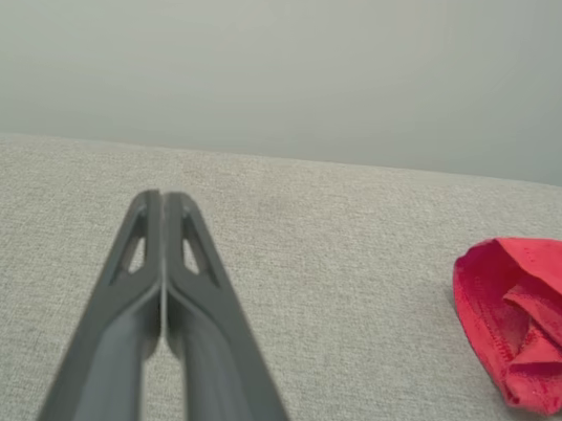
The spot at pixel column 282, row 92 lies at roughly 665 mm from the camera.
The distance from the camera to the spot at pixel column 288, row 152 comes out to 715 mm.
The z-distance from the camera to the spot at pixel column 510, row 333 is 311 mm.
The spot at pixel column 111, row 317 appears at a camera distance of 72 mm.
